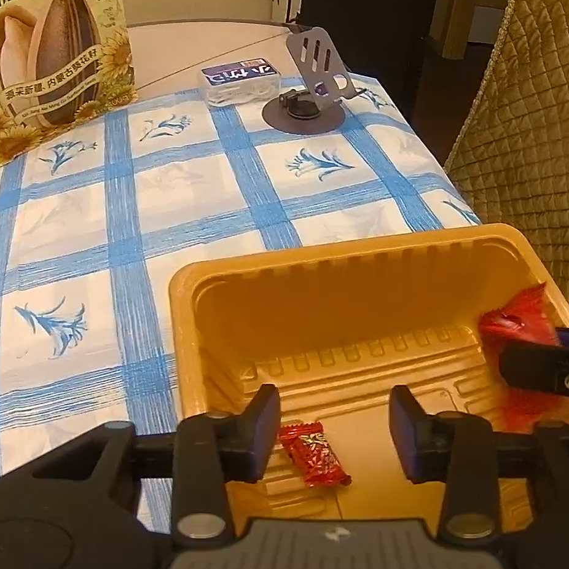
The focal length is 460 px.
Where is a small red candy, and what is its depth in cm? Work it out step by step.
Location: (314, 453)
Edge pixels: (294, 467), (331, 447)
Size in the image = √((331 − 294)² + (467 − 447)²) = 42 px
Actual size ≈ 2.2 cm
Distance = focal length × actual size ÷ size in the image = 460 × 2.2 ÷ 42 = 24.1 cm
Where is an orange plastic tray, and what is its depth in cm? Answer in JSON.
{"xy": [324, 257], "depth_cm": 24.9}
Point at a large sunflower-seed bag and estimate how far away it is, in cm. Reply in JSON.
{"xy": [35, 29], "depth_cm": 32.3}
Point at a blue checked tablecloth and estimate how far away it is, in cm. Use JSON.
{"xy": [41, 238], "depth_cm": 32.5}
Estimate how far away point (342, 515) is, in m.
0.222
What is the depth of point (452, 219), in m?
0.377
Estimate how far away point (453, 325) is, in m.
0.308
